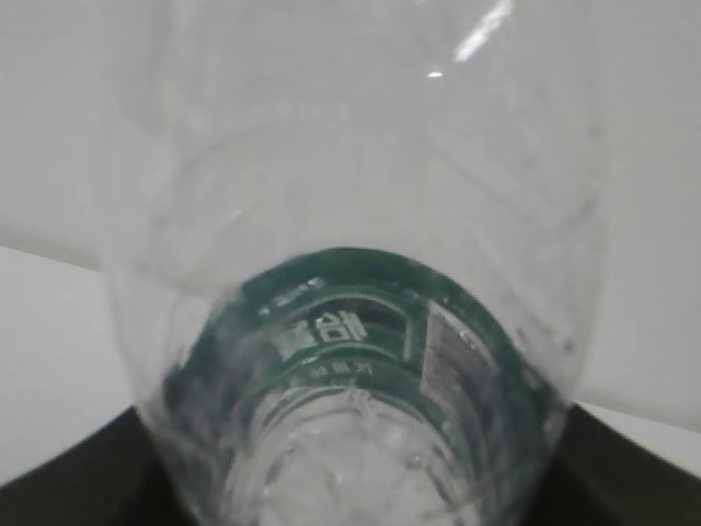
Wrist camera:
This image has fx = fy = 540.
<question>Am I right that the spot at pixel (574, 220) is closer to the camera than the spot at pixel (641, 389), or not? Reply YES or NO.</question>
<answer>YES.</answer>
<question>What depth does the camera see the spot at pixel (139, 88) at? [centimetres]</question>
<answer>Approx. 35.0 centimeters.</answer>
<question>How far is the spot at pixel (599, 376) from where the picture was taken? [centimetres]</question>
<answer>Approx. 42.9 centimeters.</answer>
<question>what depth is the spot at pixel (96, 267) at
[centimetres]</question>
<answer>Approx. 42.0 centimeters.</answer>
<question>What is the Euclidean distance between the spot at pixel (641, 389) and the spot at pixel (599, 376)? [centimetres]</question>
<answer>Approx. 3.5 centimeters.</answer>
